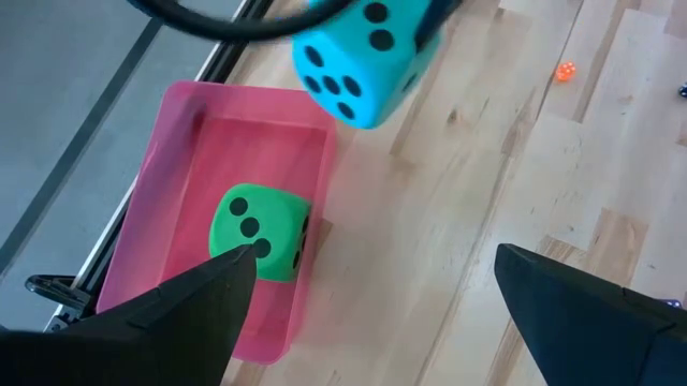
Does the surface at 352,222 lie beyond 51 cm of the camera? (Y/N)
N.

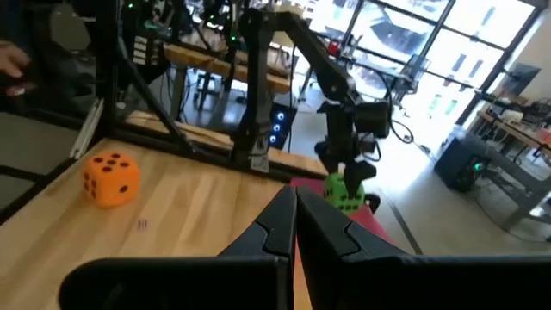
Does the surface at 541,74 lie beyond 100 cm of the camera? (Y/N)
Y.

